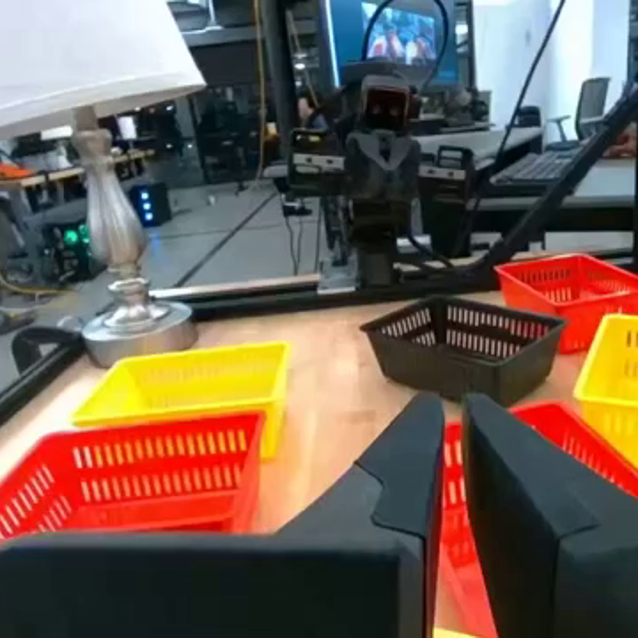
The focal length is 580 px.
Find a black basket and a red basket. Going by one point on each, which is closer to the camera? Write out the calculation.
Black basket: pixel (443, 328), depth ≈ 58.6 cm
Red basket: pixel (144, 477), depth ≈ 38.5 cm
Comparison: 38.5 < 58.6
Closer to the camera: red basket
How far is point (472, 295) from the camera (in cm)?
75.1
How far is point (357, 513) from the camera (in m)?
0.062
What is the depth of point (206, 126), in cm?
563.5
